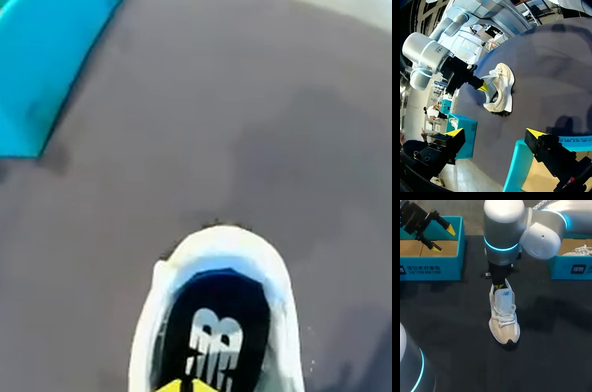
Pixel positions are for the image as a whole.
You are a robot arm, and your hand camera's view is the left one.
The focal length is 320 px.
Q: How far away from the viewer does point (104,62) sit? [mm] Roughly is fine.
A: ~330 millimeters
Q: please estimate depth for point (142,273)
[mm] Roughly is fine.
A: ~238 millimeters
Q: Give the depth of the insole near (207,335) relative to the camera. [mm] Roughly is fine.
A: ~155 millimeters
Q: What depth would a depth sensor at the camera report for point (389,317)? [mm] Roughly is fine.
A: ~226 millimeters
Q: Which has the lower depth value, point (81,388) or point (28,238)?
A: Point (81,388)
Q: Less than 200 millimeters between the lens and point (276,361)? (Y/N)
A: Y
